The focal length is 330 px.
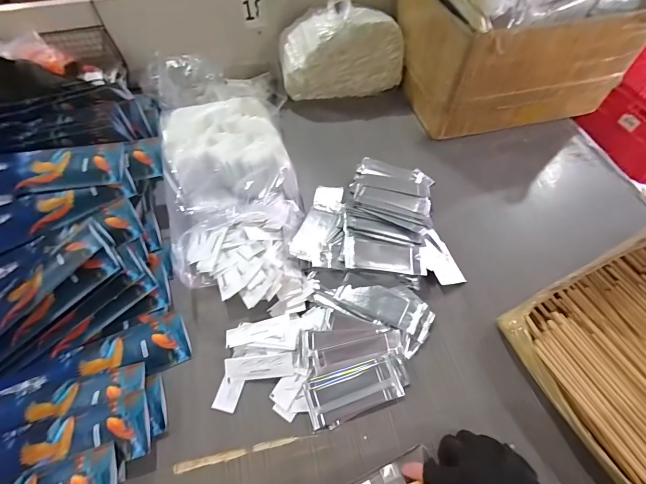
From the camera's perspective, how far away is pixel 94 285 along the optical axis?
1.563ft

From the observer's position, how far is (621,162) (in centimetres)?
141.3

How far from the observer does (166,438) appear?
1.355 ft

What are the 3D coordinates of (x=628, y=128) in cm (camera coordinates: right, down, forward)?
(126.0, -46.5, 132.3)

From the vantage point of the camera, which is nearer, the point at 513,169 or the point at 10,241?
the point at 10,241

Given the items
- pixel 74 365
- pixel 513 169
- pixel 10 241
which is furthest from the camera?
pixel 513 169

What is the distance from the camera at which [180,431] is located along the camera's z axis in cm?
41.9

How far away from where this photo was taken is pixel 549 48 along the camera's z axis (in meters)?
0.53

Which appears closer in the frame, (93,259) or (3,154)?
(93,259)

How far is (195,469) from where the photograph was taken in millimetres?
400

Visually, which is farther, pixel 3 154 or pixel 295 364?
pixel 3 154

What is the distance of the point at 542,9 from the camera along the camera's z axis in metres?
0.56

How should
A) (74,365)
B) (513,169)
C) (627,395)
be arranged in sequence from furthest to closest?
1. (513,169)
2. (74,365)
3. (627,395)

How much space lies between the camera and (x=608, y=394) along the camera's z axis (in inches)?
14.90

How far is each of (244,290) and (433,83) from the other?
52.2 cm

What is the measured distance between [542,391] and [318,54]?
2.288ft

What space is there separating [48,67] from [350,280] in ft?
2.10

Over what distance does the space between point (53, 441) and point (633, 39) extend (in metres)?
1.09

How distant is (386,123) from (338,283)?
15.51 inches

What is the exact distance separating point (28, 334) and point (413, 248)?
55.3 cm

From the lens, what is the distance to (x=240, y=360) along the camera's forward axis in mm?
459

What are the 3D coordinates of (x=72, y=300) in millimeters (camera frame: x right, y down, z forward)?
(-352, 83, 475)

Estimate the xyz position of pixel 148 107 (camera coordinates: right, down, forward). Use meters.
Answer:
(-0.348, -0.268, 0.675)
